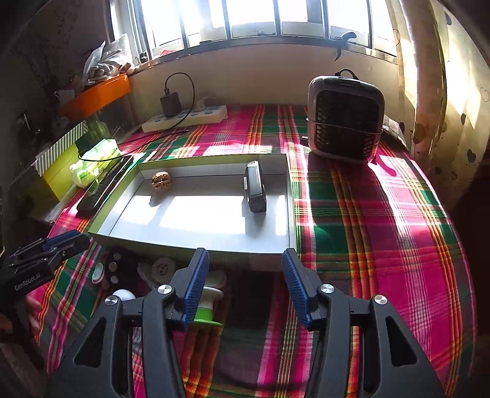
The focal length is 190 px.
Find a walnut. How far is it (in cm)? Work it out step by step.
Location: (162, 180)
Endpoints: (161, 171), (161, 191)
Size in the image = 191 - 171 = 20 px
Physical size: about 2.8 cm
Depth = focal length * physical size / size in the image = 190 * 2.8 / 20 = 26.6 cm
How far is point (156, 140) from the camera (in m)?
0.423
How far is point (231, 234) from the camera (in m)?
0.203
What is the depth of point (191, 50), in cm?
41.4
